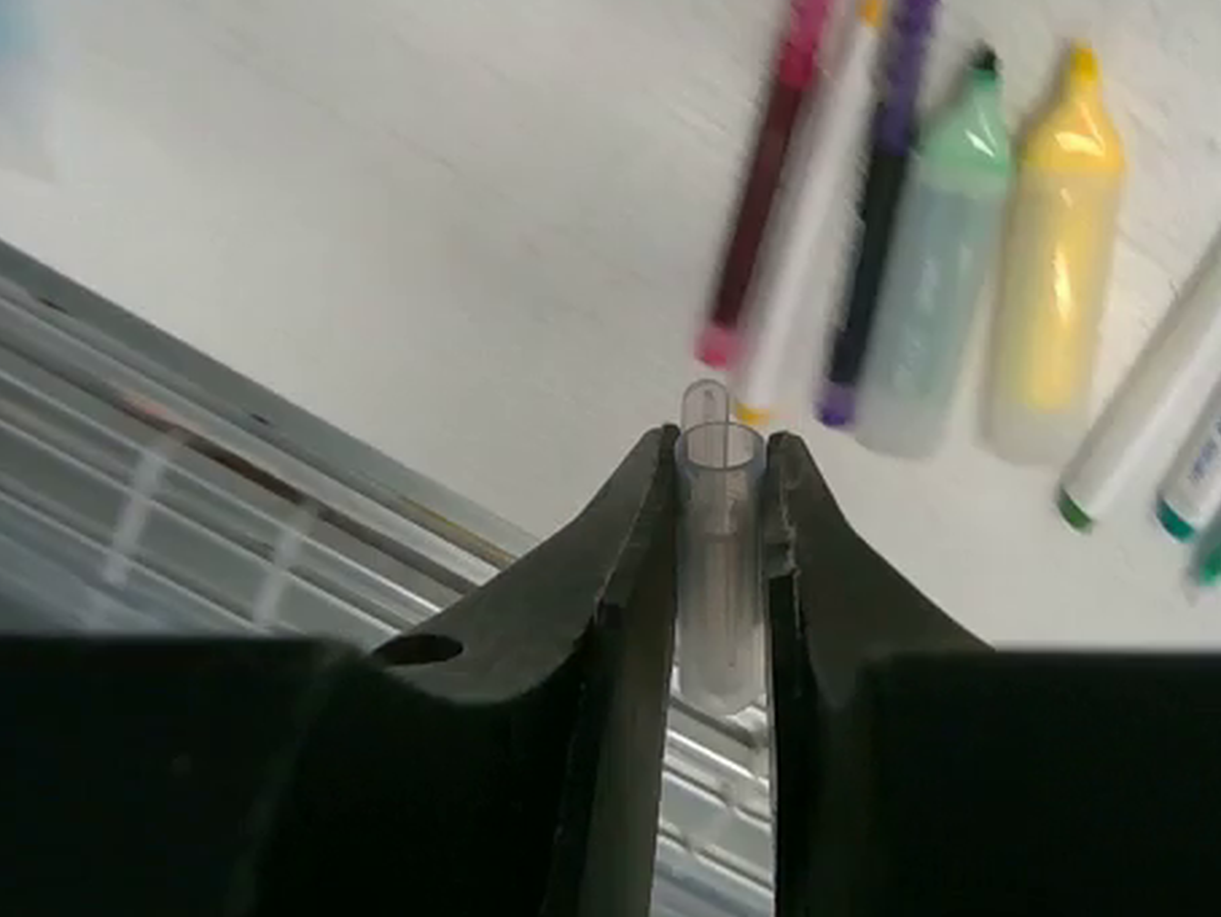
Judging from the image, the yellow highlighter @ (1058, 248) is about 10.3 cm long.
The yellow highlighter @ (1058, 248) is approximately 2.4 cm in width.
